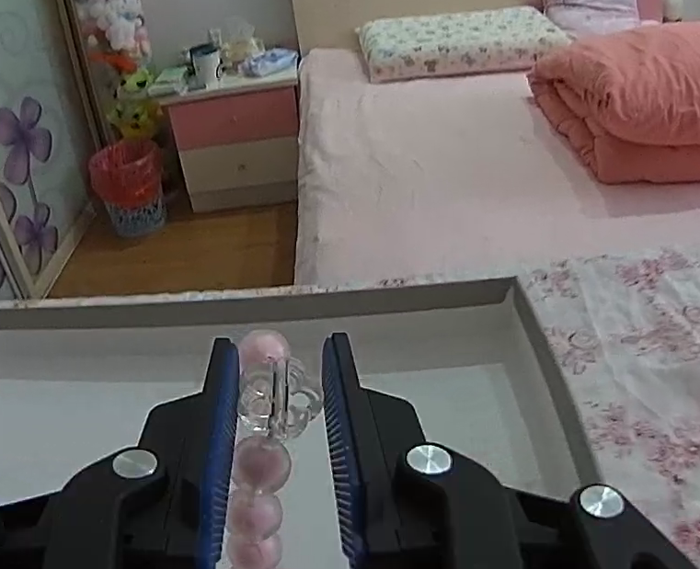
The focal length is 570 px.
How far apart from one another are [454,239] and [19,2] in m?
1.608

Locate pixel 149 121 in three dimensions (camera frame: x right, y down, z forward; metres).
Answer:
(-0.714, -0.577, 1.883)

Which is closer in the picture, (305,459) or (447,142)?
(305,459)

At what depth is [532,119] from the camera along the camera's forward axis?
1.283 m

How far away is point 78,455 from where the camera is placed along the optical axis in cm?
23.9

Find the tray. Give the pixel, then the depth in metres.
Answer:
(550,350), 0.232 metres

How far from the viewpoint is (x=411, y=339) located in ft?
0.925

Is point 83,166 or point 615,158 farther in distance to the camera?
point 83,166

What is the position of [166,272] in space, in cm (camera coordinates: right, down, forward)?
(-56.8, -3.1, 171.0)

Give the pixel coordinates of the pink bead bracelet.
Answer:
(262, 497)

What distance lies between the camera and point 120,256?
1.804m

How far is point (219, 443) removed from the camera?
8.4cm

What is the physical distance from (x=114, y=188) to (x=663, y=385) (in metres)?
1.836

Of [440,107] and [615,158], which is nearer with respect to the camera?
[615,158]

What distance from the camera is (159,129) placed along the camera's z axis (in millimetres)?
1902

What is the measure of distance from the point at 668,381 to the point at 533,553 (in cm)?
22.1

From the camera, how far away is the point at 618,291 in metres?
0.307

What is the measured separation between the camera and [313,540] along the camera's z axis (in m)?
0.203

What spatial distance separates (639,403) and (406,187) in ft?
2.873
